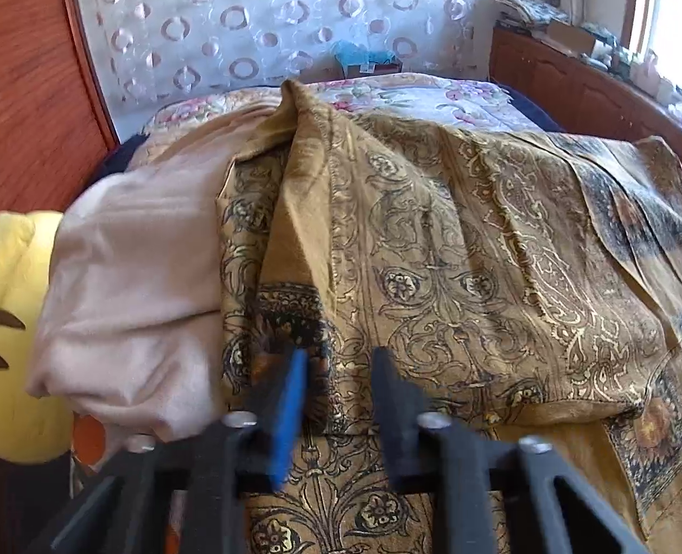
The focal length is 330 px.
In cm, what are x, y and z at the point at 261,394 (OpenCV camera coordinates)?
(-2.2, 3.3, 8.7)

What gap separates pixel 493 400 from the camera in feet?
0.414

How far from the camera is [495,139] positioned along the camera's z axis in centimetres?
21.6

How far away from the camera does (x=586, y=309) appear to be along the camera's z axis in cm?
15.5

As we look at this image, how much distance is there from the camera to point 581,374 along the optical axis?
130mm

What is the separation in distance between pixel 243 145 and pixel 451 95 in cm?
113.2

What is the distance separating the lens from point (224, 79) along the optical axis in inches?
59.73

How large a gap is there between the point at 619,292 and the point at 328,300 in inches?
7.70

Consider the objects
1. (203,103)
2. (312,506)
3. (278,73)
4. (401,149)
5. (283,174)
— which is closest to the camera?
(312,506)

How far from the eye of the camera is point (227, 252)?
5.37 inches

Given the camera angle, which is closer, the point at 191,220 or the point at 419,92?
the point at 191,220

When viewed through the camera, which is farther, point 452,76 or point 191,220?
point 452,76

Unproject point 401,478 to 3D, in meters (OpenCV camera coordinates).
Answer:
(0.014, 0.045, 0.063)

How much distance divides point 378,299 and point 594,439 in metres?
0.135

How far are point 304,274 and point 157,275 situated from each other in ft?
0.242

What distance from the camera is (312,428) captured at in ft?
0.398

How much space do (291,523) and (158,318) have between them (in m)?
0.098

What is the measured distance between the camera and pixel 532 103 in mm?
1056

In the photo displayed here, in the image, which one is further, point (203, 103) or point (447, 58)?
point (447, 58)

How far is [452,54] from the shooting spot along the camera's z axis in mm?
1598

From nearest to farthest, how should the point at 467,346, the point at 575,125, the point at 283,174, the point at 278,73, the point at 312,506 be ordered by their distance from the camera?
1. the point at 312,506
2. the point at 467,346
3. the point at 283,174
4. the point at 575,125
5. the point at 278,73

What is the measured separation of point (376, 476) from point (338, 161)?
151 millimetres

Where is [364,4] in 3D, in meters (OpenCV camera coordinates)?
(0.132, -1.473, 1.352)
